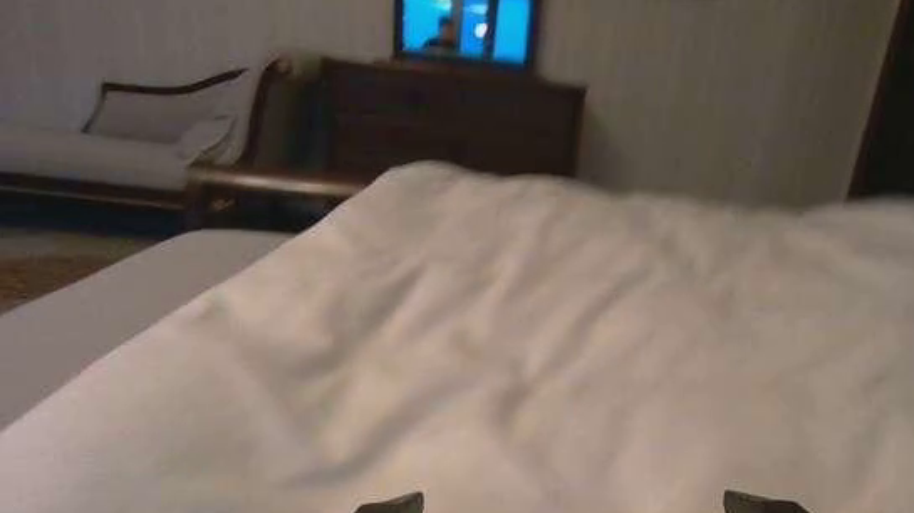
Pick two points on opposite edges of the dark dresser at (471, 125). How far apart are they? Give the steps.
True size: about 112.4 cm
Edge pixels: (326, 117), (579, 131)
Apparent size = sqrt((579 - 326)^2 + (131 - 117)^2) = 253 px
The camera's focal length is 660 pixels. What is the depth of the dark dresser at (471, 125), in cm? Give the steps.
Distance = focal length * true size / apparent size = 660 * 112.4 / 253 = 293.2 cm
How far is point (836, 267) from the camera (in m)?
1.032
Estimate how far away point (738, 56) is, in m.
3.371
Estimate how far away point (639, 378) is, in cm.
54.1
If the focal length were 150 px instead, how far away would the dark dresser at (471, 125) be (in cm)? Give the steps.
Distance = focal length * true size / apparent size = 150 * 112.4 / 253 = 66.6 cm
